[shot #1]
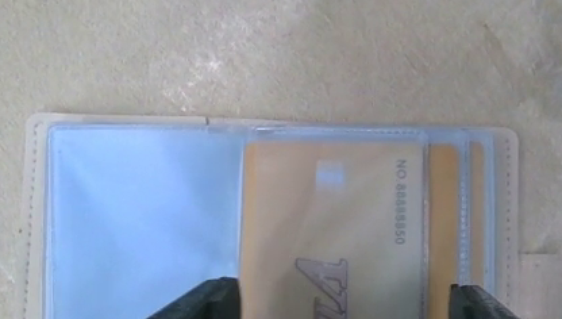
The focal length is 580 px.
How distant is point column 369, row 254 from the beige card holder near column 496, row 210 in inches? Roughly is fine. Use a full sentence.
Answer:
Going straight from the beige card holder near column 496, row 210 to point column 369, row 254 covers 2 inches.
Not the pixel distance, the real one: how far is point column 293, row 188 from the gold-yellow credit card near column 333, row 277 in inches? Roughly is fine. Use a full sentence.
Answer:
Measured in 3D, the distance from point column 293, row 188 to the gold-yellow credit card near column 333, row 277 is 1 inch.
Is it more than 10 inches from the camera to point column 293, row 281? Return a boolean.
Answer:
false
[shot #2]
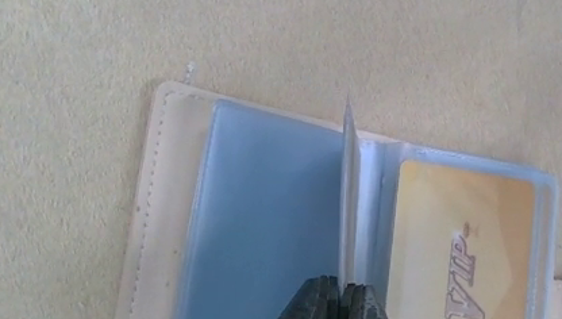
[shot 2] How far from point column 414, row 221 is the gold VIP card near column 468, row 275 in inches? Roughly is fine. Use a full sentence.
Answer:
Point column 414, row 221 lies at a distance from the gold VIP card near column 468, row 275 of about 1 inch.
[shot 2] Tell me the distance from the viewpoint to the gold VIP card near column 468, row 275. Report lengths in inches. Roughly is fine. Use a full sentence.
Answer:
The estimated depth of the gold VIP card near column 468, row 275 from the camera is 8 inches.
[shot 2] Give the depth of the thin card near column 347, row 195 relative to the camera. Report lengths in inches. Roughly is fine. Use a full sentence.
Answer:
The thin card near column 347, row 195 has a depth from the camera of 7 inches.
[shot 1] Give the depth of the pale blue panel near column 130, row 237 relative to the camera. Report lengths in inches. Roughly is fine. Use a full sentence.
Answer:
In camera coordinates, the pale blue panel near column 130, row 237 has a depth of 7 inches.
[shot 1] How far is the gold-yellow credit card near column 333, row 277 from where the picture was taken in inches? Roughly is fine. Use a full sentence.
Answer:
The image puts the gold-yellow credit card near column 333, row 277 at a depth of 7 inches.
